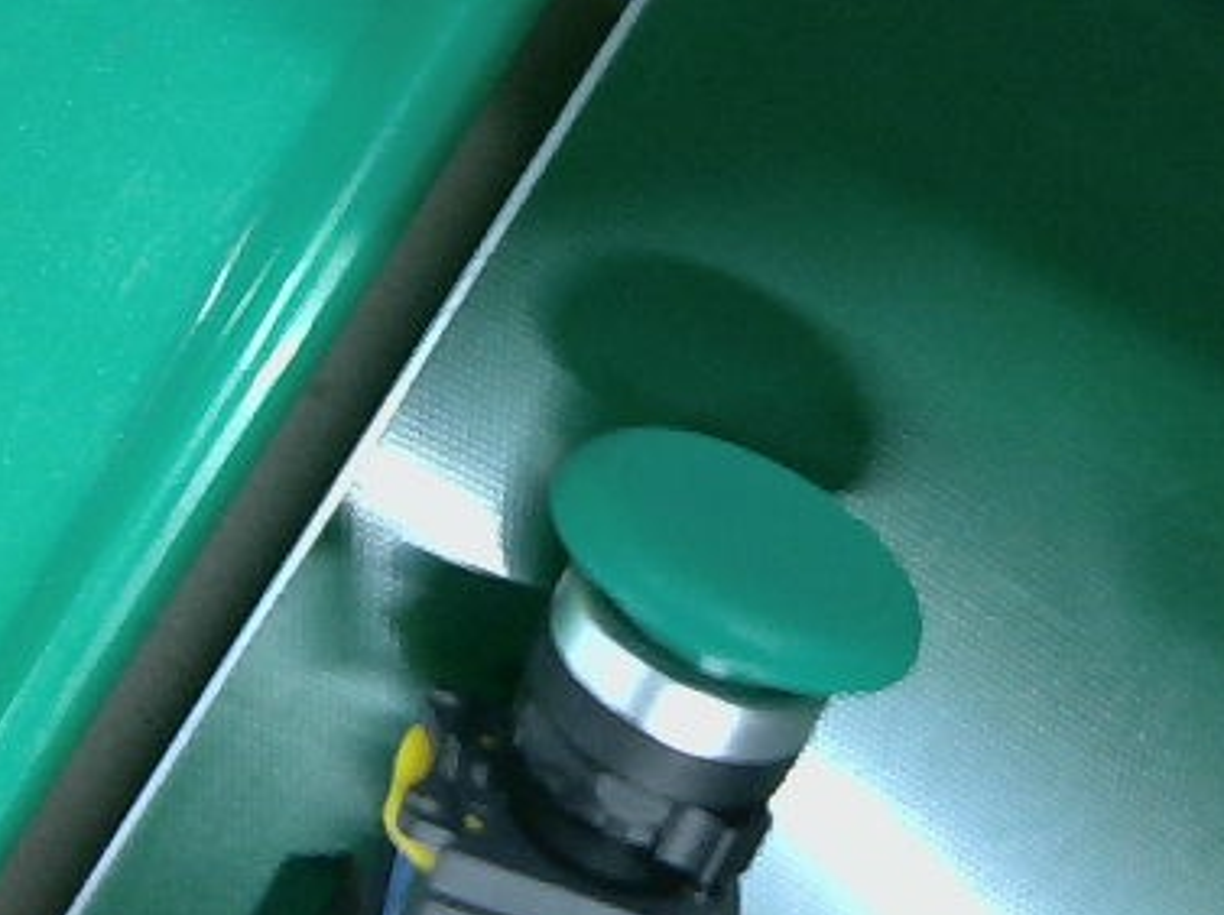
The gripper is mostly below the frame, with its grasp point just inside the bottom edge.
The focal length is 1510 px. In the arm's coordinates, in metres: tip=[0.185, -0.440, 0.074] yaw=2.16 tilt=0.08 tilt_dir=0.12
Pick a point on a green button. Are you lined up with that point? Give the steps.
Green button: at (735, 562)
Where the gripper would land: (808, 823)
Error right in the image ~ -0.007 m
Error up in the image ~ 0.040 m
Image right, in the arm's axes = (cos(yaw), sin(yaw)) = (cos(2.16), sin(2.16)) = (-0.556, 0.831)
Image up, in the arm's axes = (-sin(yaw), cos(yaw)) = (-0.831, -0.556)
Move = error right * image right + error up * image up = -0.007 * (-0.556, 0.831) + 0.040 * (-0.831, -0.556) = (-0.029, -0.028) m
Target = tip + move = (0.185, -0.440) + (-0.029, -0.028) = (0.156, -0.468) m
Length of the move = sqrt((-0.029)**2 + (-0.028)**2) = 0.040 m
Lined up (within 0.02 m)? 0.040 >= 0.02, so no
